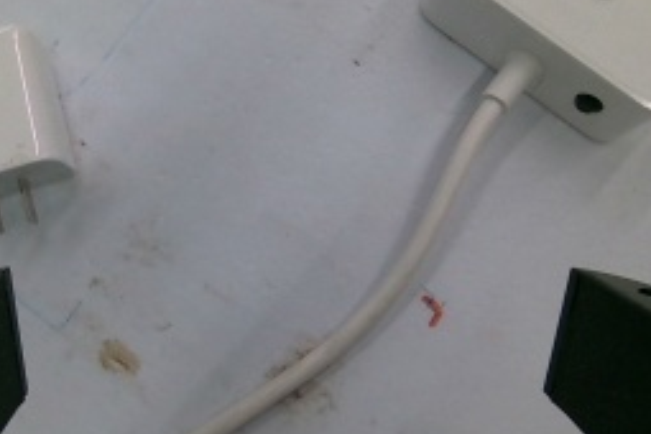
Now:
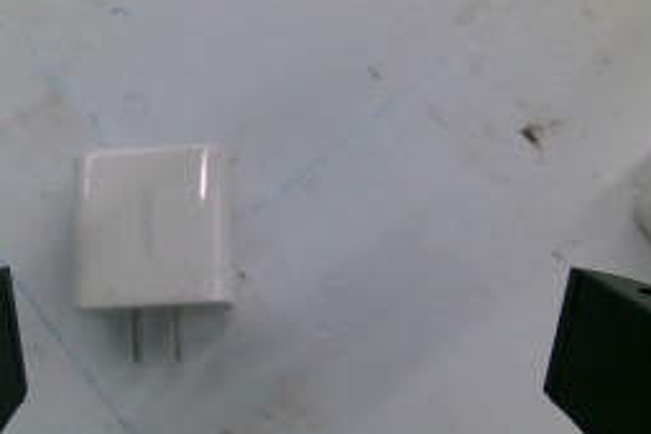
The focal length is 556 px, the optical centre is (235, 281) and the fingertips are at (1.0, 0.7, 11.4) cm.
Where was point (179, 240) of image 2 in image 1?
out of view
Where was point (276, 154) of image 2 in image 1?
[93, 28]
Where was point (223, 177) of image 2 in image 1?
[31, 52]
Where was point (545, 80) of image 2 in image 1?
out of view
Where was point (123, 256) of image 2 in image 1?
out of view
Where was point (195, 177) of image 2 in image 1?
[5, 56]
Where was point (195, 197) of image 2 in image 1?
[7, 74]
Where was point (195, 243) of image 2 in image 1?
[13, 114]
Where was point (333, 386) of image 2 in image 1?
[178, 221]
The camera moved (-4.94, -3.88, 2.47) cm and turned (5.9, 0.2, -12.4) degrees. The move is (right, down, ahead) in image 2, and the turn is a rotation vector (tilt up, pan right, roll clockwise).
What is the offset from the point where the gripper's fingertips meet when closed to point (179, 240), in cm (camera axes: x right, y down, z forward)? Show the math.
In image 1: out of view, so can't triangulate
Depth ≈ 15.9 cm
Right of the camera = (x − centre x) × depth / focal length = (179 − 235) × 15.9 / 556 = -1.6 cm
Down from the camera = (y − centre y) × depth / focal length = (240 − 281) × 15.9 / 556 = -1.2 cm
Offset = (right, down, depth) − fingertips = (-1.6, -1.2, 15.9) − (1.0, 0.7, 11.4) = (-2.6, -1.9, 4.5) cm
Would the fingertips close on that exact spot? no
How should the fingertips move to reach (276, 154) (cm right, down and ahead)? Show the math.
In image 1: (93, 28)
Lens distortion: small
Without the rotation = (93, 28) rotated by (-5.9, -0.2, 12.4) degrees = (146, 70)
Parallax in x = 146 − 276 = -130 px
Pixels from centre = 146 − 235 = -89 px
Depth = (focal length × move right − pixels from centre × move ahead) / parallax = (556 × (-4.94) − (-89) × 2.47) / (-130) = (-2746.64 − (-219.83)) / (-130) = -2526.81 / (-130) = 19.4 cm
Right of the camera = (x − centre x) × depth / focal length = (276 − 235) × 19.4 / 556 = 1.4 cm
Down from the camera = (y − centre y) × depth / focal length = (154 − 281) × 19.4 / 556 = -4.4 cm
Offset = (right, down, depth) − fingertips = (1.4, -4.4, 19.4) − (1.0, 0.7, 11.4) = (0.4, -5.1, 8.0) cm
Would the fingertips close on that exact spot? no
